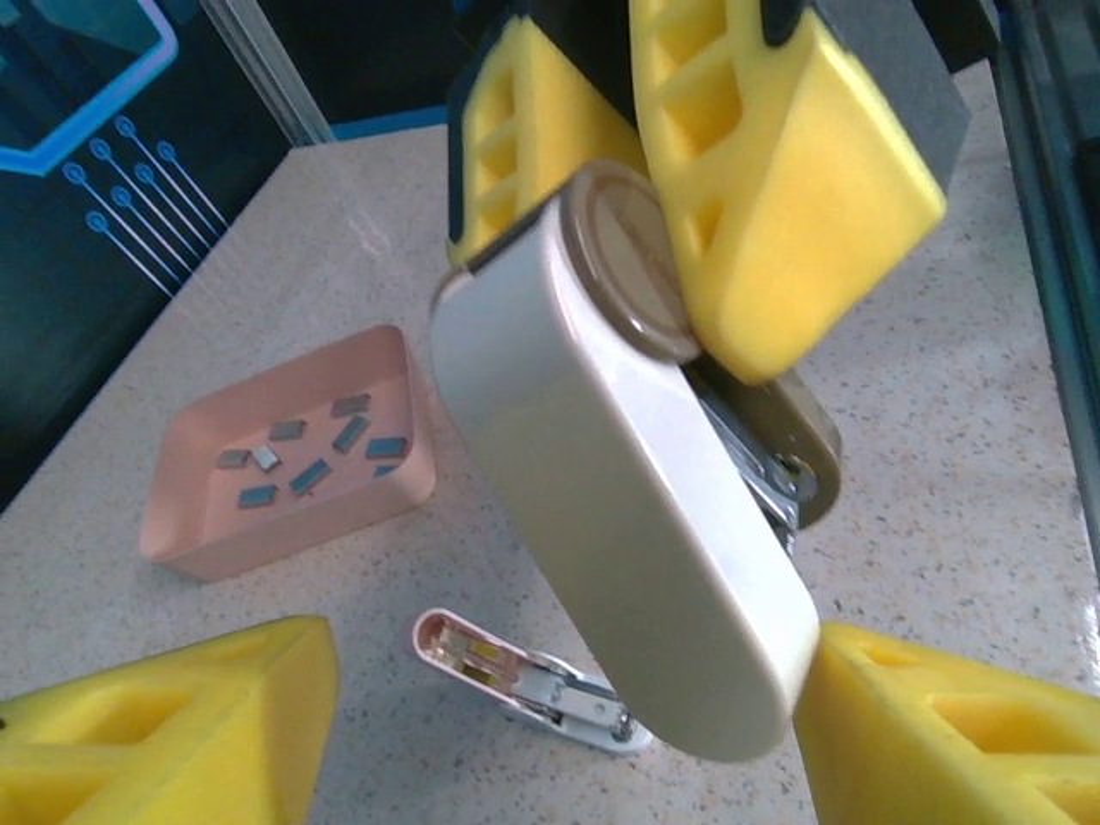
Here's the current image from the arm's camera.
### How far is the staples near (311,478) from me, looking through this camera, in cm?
The staples near (311,478) appears at a camera distance of 43.6 cm.

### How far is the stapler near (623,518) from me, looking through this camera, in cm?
The stapler near (623,518) appears at a camera distance of 7.2 cm.

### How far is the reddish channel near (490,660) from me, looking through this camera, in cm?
The reddish channel near (490,660) appears at a camera distance of 29.2 cm.

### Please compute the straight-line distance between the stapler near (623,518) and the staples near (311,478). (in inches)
The Euclidean distance from the stapler near (623,518) to the staples near (311,478) measures 15.7 in.

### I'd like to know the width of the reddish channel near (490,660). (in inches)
From the image, the width of the reddish channel near (490,660) is estimated at 0.7 in.

